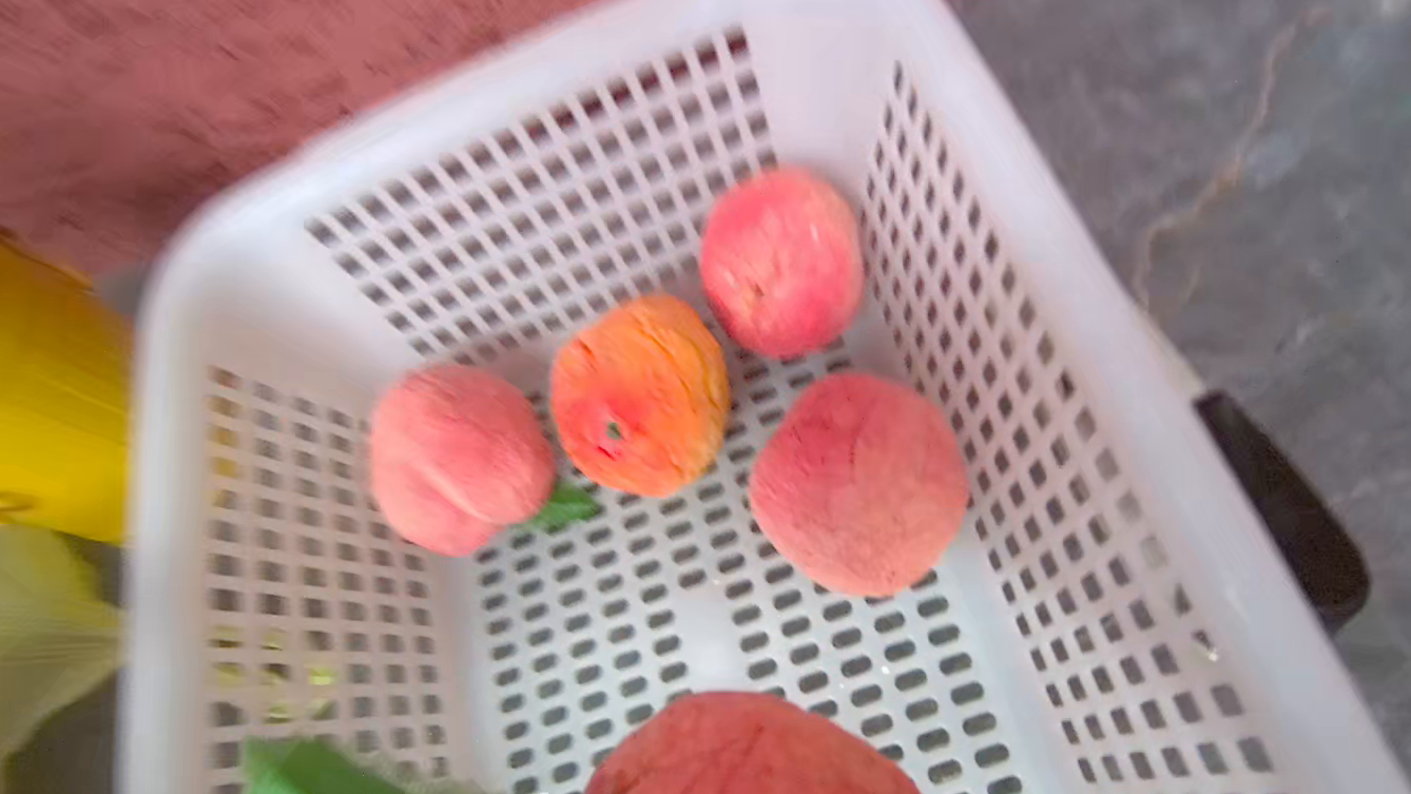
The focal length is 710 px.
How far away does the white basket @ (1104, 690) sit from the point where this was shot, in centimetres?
19.4 centimetres.
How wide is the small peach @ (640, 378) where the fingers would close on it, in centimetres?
6.3 centimetres.
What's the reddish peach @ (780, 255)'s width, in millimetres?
56 millimetres.
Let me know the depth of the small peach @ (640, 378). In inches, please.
9.1 inches.
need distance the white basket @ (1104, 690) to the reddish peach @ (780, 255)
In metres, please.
0.159 metres.
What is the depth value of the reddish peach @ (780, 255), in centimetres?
24.3 centimetres.
